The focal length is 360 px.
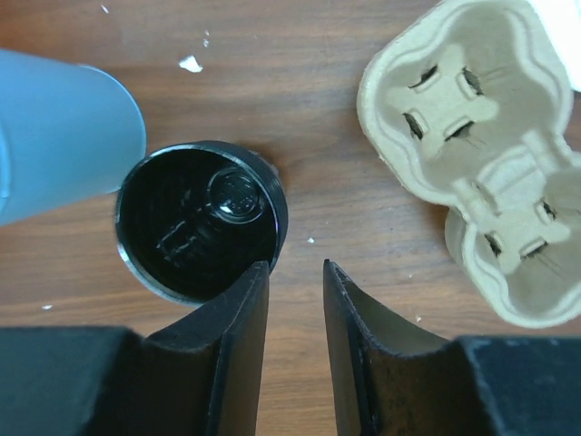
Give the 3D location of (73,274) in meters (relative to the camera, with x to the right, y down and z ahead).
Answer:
(-0.218, 0.050, 0.344)

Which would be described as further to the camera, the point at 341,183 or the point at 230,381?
the point at 341,183

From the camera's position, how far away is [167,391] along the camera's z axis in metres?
0.045

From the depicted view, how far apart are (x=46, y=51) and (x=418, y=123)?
29.8 centimetres

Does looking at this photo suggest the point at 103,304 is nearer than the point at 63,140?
No

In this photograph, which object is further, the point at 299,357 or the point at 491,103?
the point at 299,357

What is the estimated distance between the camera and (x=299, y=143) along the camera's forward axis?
0.291 metres

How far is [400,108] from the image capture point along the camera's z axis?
24.1 centimetres

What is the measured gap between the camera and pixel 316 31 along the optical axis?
266mm

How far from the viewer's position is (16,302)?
359mm

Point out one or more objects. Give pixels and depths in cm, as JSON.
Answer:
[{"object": "cardboard cup carrier", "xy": [482, 154], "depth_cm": 21.9}, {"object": "blue straw holder", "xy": [59, 132], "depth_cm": 20.3}]

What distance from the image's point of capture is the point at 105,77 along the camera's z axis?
0.280 metres

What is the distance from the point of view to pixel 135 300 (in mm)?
346

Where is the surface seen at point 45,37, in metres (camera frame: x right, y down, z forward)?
(-0.203, -0.150, 0.284)

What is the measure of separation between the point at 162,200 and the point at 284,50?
0.486ft

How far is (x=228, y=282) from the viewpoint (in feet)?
0.707

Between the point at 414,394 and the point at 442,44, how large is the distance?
0.688 ft

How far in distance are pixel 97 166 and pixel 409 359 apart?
25.9 cm
